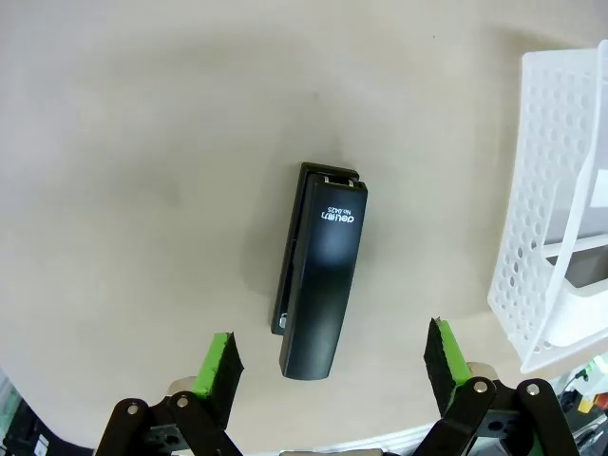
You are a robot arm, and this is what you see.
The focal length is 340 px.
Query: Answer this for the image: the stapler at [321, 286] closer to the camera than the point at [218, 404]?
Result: no
